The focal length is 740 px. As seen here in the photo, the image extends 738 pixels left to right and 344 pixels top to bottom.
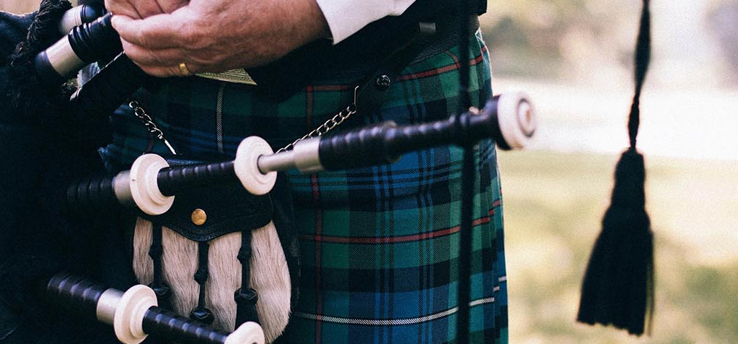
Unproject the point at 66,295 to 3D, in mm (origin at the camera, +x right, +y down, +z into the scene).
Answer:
(-416, 170, 1005)

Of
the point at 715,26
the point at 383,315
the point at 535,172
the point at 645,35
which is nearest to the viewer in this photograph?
the point at 645,35

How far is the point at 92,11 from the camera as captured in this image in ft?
3.35

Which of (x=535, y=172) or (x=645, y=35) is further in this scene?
(x=535, y=172)

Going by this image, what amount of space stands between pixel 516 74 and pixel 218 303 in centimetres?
3137

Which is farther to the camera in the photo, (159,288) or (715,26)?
(715,26)

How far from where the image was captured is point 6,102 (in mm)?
990

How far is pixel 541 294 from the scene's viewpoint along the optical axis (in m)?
4.49

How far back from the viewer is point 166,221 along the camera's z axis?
106cm

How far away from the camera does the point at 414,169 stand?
1130 millimetres

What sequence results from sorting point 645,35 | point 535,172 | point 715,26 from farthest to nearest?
point 715,26
point 535,172
point 645,35

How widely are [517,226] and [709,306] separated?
1908mm

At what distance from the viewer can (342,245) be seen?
1128mm

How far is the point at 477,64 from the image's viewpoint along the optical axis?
1.20m

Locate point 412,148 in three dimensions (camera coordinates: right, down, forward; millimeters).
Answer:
(44, -24, 758)

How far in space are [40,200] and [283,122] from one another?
1.19 feet

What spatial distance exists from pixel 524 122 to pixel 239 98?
53 centimetres

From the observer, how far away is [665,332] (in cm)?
395

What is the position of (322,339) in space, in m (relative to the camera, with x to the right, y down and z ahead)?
(-0.07, 0.25, 1.13)

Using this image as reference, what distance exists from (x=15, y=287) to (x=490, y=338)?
0.76 m

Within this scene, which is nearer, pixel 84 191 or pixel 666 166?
pixel 84 191

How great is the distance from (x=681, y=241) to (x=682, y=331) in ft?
7.27

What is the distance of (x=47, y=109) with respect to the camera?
99cm
